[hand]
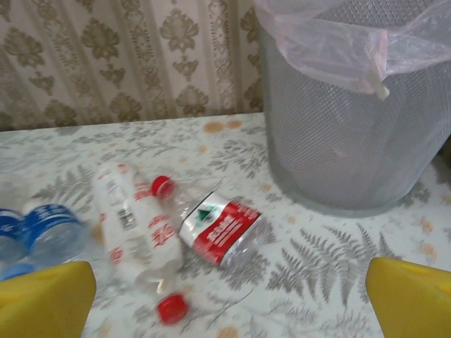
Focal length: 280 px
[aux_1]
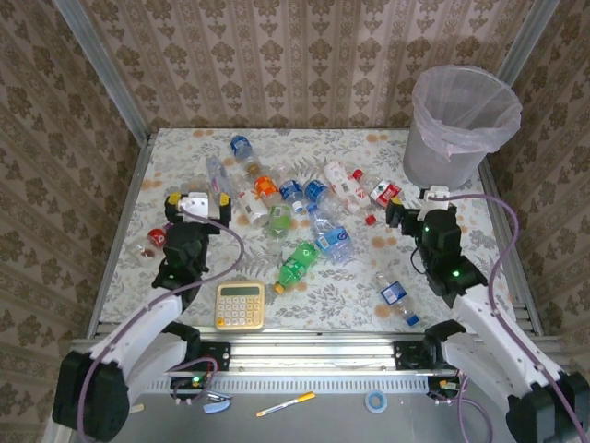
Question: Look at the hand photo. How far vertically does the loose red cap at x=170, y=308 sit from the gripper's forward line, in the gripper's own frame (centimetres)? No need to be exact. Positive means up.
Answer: -17

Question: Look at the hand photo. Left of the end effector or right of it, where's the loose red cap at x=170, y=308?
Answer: left

